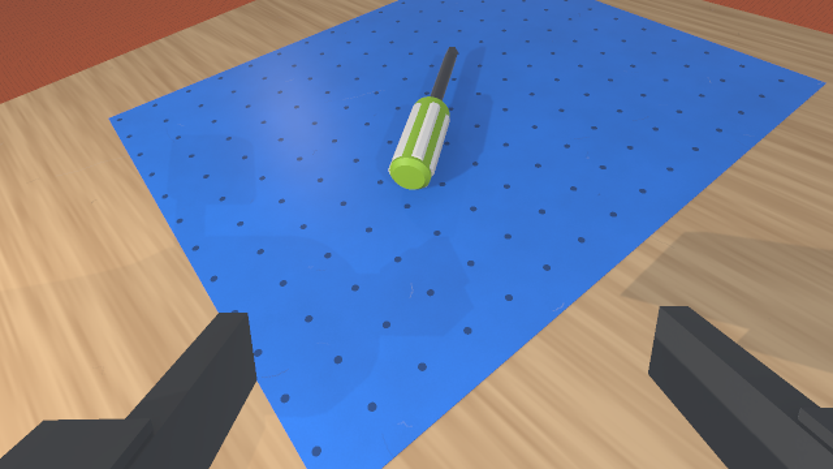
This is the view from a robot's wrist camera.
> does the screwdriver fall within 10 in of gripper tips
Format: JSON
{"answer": true}
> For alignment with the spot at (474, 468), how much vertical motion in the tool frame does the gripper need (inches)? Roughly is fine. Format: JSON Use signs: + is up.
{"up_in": -3}
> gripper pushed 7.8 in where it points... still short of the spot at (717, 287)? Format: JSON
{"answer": false}
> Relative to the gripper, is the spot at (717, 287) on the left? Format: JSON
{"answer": false}
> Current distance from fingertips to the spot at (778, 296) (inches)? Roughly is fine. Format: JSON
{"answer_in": 8}
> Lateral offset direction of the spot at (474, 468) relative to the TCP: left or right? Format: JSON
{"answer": "right"}
